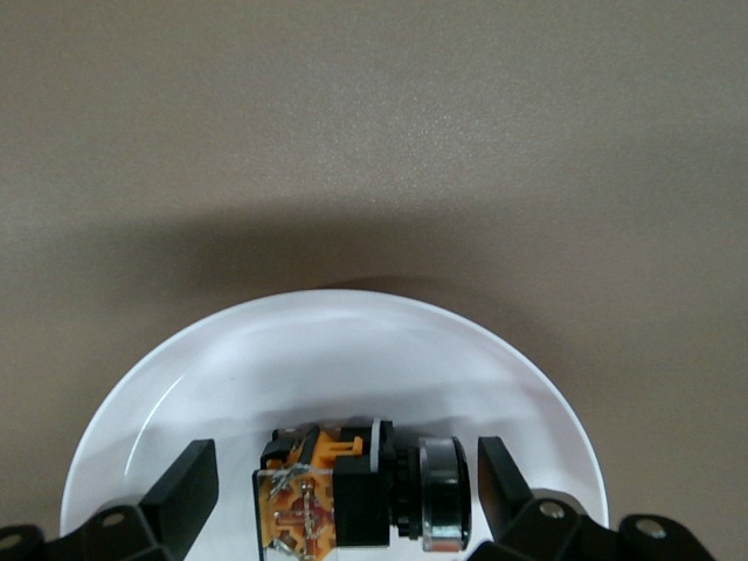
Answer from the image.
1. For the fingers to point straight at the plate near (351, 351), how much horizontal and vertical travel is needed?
right by 0.002 m / up by 0.037 m
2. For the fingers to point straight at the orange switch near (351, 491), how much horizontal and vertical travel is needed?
right by 0.003 m / down by 0.001 m
